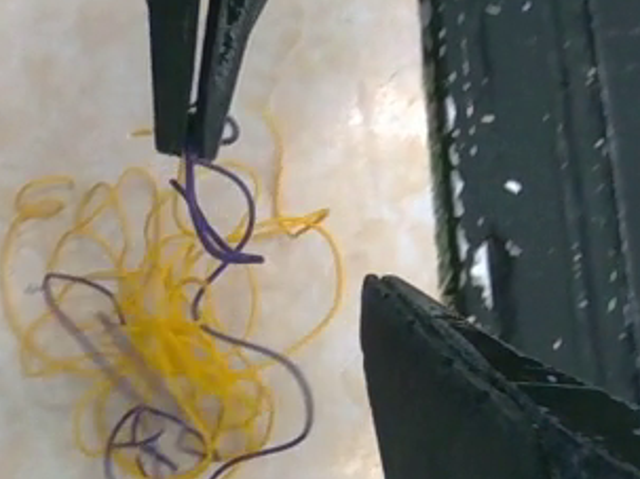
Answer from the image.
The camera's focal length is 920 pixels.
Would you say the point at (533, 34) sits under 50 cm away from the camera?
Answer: Yes
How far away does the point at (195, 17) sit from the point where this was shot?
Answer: Roughly 16.5 cm from the viewpoint.
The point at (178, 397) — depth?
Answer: 36.8 cm, roughly.
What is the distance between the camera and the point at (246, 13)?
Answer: It's about 16.2 cm away.
